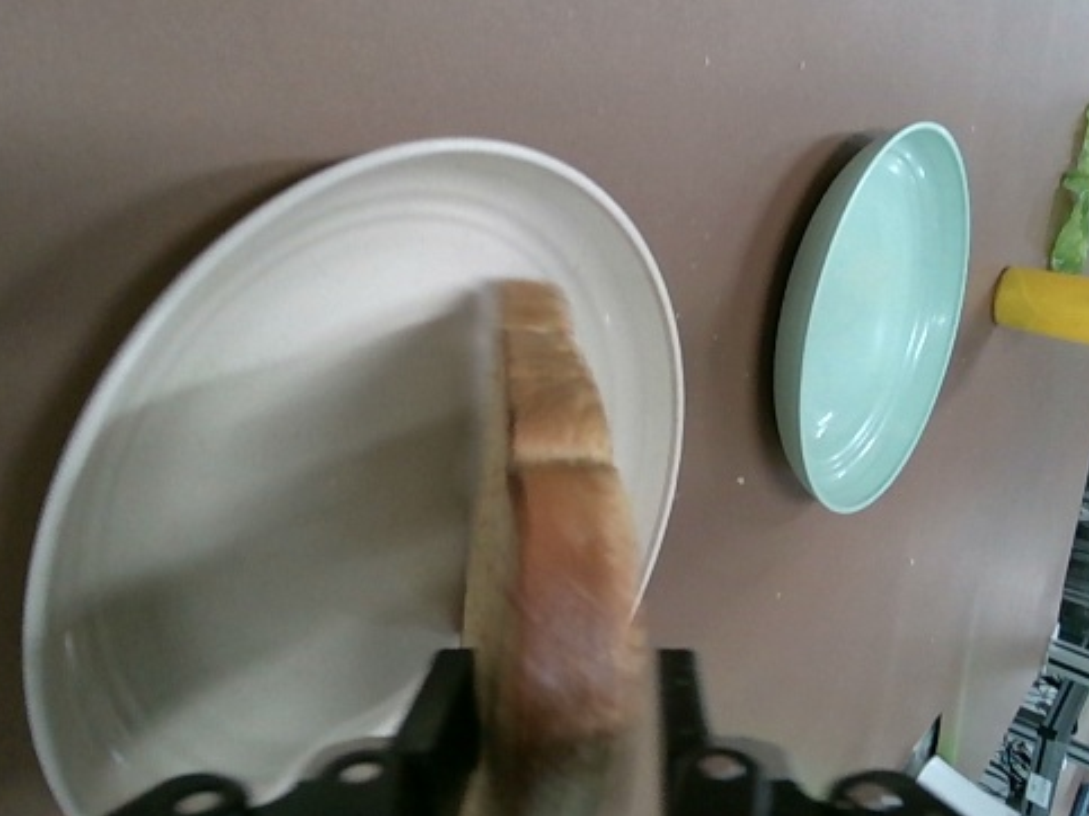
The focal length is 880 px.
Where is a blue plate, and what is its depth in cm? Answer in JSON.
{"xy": [880, 267], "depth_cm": 47.0}
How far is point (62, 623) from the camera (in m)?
0.166
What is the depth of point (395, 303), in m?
0.222
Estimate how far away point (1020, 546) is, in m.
1.015
